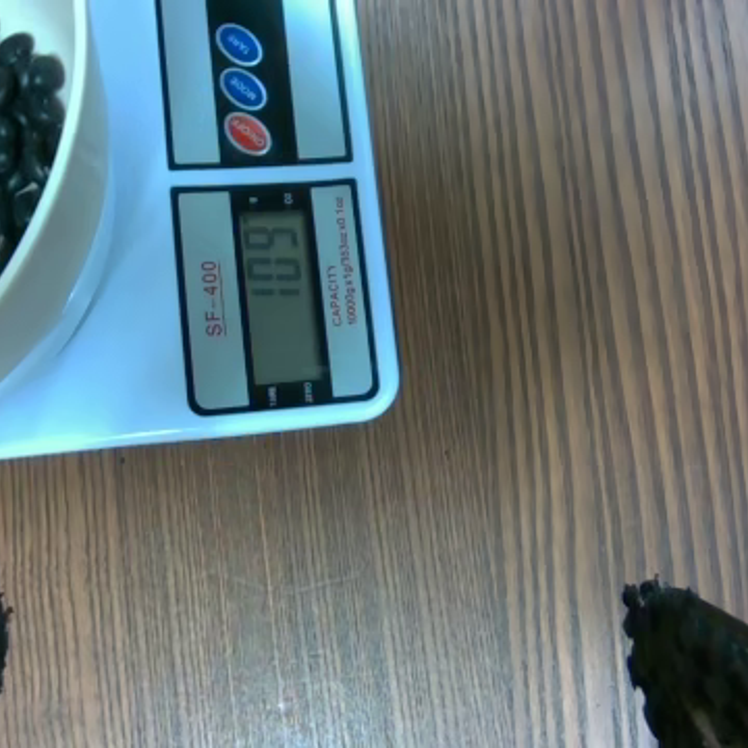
fingertip plane to the scale at pixel (223, 339) = 0.112 metres.
the scale at pixel (223, 339) left or right of hand = Left.
